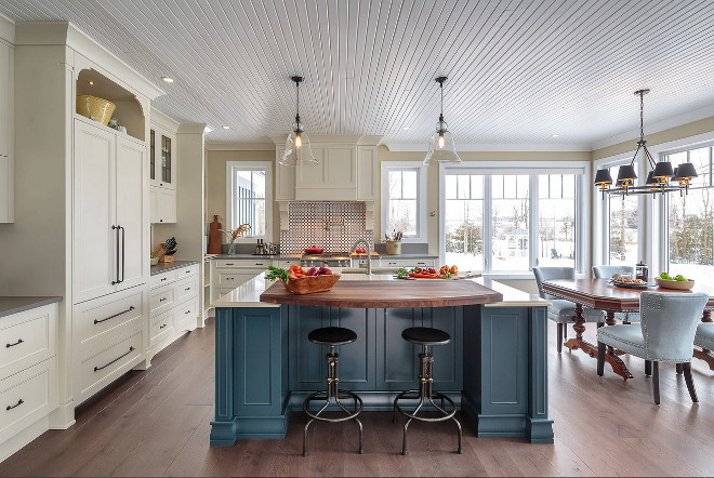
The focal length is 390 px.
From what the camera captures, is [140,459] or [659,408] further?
[659,408]

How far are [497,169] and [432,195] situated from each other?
1146mm

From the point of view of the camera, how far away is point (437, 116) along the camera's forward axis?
481 centimetres

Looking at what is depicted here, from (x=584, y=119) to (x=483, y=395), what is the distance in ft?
13.5

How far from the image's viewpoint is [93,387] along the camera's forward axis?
2918 mm

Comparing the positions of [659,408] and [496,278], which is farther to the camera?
[496,278]

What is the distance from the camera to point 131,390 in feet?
10.7

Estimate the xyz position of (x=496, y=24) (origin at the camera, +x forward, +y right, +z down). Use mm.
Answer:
(2658, 936, -1445)

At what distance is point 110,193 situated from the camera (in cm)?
311

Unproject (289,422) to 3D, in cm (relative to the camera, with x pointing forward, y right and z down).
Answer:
(271, -46, 126)

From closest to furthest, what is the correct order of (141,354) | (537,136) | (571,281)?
(141,354)
(571,281)
(537,136)

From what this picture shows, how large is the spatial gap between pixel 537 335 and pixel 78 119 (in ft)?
11.1

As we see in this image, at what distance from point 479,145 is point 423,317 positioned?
4.32m

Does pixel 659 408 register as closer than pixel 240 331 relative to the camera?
No

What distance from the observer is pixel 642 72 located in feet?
11.4

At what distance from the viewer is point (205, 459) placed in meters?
2.25

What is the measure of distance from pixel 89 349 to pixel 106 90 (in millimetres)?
2217

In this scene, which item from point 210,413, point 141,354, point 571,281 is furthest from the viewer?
point 571,281

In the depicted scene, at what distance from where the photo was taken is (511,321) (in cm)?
251

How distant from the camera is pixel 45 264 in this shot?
2633 millimetres

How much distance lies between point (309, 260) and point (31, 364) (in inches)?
137

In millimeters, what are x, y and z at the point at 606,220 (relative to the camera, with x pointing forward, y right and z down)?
(6172, 3896, -296)

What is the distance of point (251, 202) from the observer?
20.9ft
